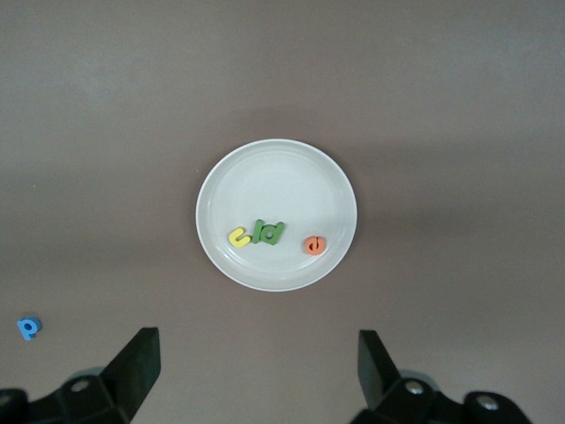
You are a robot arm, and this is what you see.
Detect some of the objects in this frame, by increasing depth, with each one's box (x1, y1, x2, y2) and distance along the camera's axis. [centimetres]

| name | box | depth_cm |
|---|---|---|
| white plate | [196, 139, 357, 292] | 43.0 |
| green letter | [252, 219, 264, 244] | 44.3 |
| green letter | [260, 222, 285, 246] | 44.9 |
| orange letter | [304, 236, 326, 255] | 45.0 |
| blue letter p | [17, 317, 41, 341] | 48.8 |

